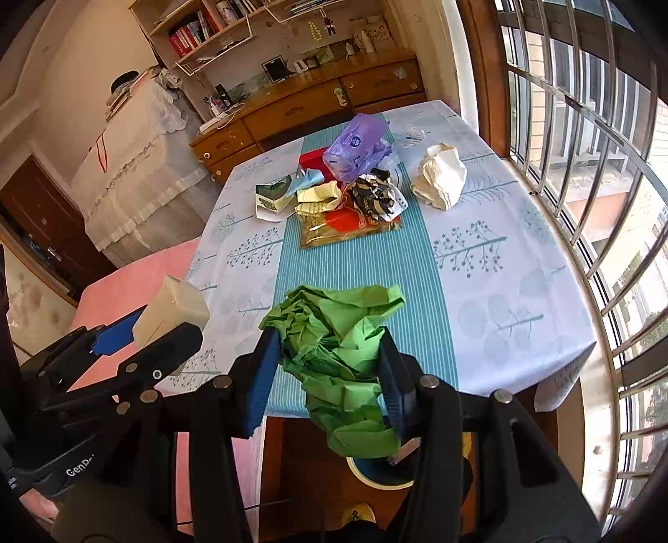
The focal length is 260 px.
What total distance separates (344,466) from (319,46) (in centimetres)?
200.9

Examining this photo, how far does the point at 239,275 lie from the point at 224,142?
3.440 feet

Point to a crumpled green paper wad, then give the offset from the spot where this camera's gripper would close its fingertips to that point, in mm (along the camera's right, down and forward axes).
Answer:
(338, 346), offset (4, -2, -30)

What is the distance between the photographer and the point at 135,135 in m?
1.120

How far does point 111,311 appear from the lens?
911 mm

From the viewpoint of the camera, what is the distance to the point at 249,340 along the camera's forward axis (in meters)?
0.348

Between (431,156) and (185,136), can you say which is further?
(185,136)

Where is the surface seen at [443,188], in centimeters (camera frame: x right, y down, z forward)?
(16.6, -10.6, 32.7)

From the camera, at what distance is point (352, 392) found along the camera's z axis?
0.294 feet

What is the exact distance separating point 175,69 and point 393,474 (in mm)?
2087

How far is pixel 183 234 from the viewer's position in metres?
1.567

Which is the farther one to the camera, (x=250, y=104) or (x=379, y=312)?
(x=250, y=104)

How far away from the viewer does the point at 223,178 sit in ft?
4.423

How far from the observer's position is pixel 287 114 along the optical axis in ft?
3.423

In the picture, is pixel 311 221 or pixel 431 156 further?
pixel 311 221

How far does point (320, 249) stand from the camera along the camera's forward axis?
1.299ft

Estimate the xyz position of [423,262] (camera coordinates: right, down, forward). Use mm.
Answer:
(127, 0, 316)

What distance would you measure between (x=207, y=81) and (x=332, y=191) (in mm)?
1544
